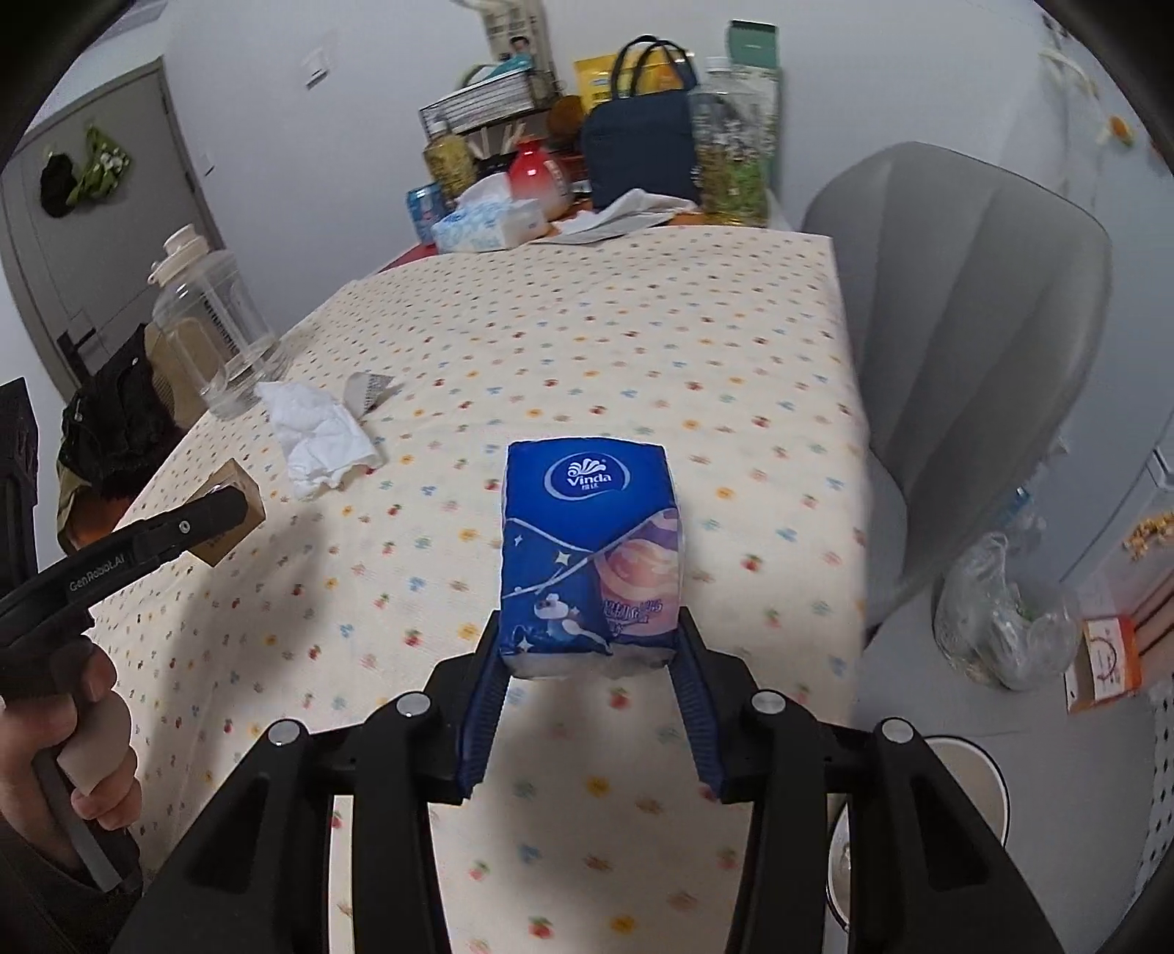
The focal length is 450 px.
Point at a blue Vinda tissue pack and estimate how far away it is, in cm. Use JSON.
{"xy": [588, 508], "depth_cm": 12.8}
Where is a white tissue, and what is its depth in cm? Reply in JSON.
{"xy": [323, 442], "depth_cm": 23.4}
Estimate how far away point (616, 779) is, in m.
0.127
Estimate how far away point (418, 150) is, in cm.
79.5
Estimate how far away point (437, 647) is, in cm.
17.0
